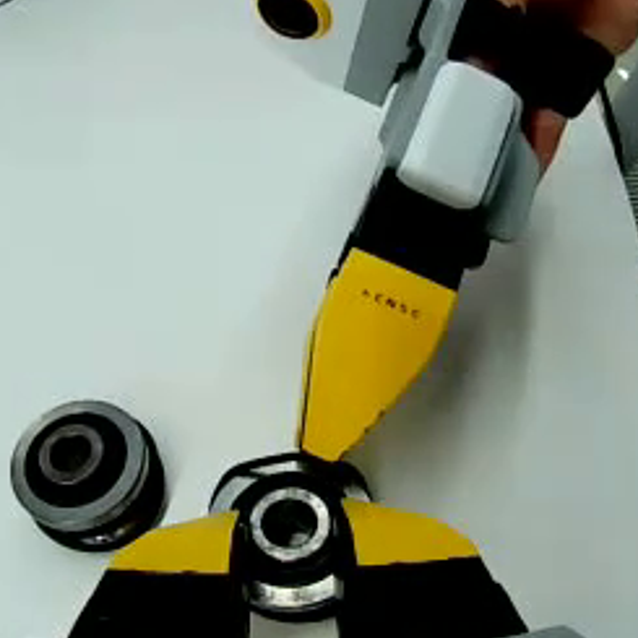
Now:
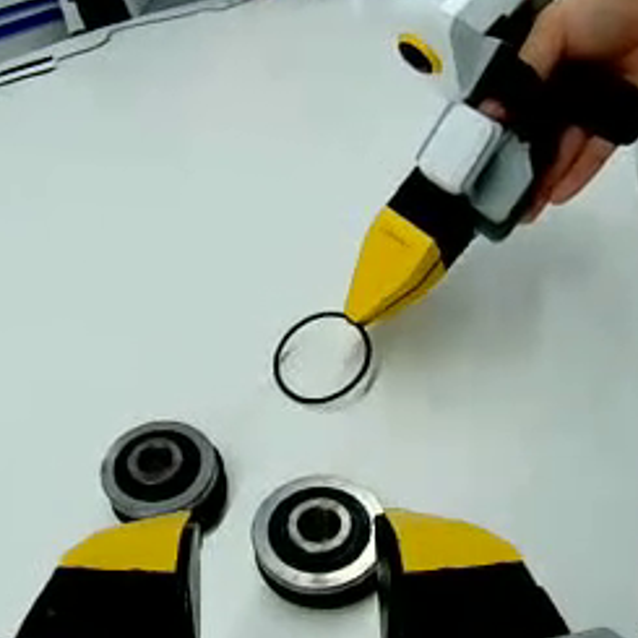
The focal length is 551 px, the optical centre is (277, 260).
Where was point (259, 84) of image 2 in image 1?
[172, 22]
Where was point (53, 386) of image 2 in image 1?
out of view
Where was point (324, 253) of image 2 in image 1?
[254, 192]
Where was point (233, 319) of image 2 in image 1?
[156, 276]
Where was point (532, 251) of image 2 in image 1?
hidden
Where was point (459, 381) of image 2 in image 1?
hidden
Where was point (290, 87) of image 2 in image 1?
[206, 21]
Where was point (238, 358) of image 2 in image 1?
[165, 322]
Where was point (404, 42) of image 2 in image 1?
moved
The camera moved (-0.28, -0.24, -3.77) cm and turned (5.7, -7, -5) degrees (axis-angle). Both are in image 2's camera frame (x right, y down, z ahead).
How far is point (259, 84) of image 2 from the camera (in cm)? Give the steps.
In image 1: (172, 22)
Lens distortion: too large to triangulate
Estimated depth ≈ 62.2 cm
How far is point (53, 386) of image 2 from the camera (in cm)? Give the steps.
In image 1: out of view, so can't triangulate
Estimated depth ≈ 23.7 cm
